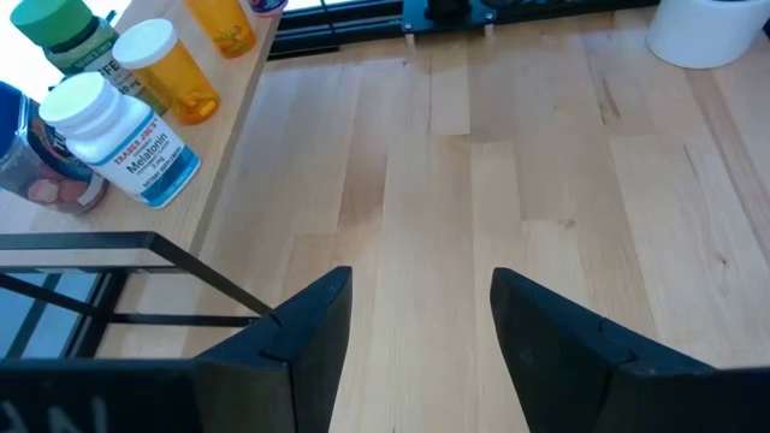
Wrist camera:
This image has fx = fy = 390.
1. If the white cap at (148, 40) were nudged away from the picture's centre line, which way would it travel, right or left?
left
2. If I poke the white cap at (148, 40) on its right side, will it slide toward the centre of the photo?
no
